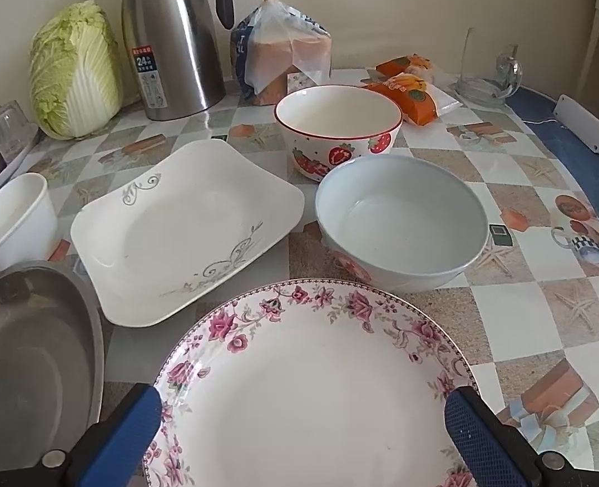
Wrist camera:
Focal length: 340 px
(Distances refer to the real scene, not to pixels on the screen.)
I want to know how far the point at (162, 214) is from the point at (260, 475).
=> 22.8 centimeters
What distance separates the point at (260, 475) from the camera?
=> 14.9 centimeters
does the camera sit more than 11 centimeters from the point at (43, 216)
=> yep
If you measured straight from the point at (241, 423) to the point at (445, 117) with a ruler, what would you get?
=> 42.3 centimeters
